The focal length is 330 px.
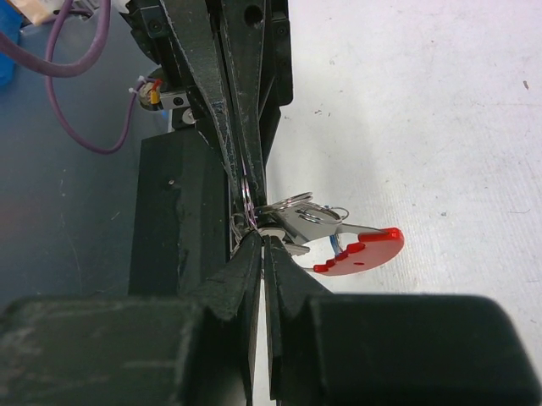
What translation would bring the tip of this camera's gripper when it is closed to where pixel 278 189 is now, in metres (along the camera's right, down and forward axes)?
(0.014, -0.034, 0.265)

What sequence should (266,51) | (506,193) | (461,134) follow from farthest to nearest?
(461,134), (506,193), (266,51)

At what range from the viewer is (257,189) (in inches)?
5.68

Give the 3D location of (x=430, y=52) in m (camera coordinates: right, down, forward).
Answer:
(0.209, -0.193, 0.427)

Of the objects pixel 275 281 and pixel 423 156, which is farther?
pixel 423 156

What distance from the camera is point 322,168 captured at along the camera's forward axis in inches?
16.08

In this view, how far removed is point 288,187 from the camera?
0.412m

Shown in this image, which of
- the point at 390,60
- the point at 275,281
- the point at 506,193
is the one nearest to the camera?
the point at 275,281

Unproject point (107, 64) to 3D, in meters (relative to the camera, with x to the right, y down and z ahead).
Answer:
(-0.295, -0.251, 0.603)

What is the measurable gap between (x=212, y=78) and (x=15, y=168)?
1.953 feet

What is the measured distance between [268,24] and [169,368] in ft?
0.544

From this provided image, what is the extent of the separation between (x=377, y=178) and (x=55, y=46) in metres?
0.692

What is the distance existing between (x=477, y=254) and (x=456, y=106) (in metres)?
0.178

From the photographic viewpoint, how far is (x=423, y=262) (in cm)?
33.8

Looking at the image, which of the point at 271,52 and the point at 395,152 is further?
the point at 395,152

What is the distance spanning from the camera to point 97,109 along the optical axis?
1.854 feet

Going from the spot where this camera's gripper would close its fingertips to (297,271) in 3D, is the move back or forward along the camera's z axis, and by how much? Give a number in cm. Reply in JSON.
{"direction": "back", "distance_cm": 5.0}

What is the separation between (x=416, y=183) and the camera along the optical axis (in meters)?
0.370

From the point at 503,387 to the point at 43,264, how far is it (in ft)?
1.855

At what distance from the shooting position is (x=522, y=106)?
368mm

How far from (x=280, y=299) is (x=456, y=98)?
1.353ft

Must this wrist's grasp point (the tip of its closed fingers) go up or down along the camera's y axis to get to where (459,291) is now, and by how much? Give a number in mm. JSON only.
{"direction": "down", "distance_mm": 68}

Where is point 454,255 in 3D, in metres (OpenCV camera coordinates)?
(0.186, 0.053, 0.332)

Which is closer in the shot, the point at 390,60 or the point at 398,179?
the point at 398,179

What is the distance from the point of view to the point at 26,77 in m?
0.663

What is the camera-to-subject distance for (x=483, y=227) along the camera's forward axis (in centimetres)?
33.4

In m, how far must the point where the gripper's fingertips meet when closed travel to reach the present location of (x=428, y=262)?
0.252
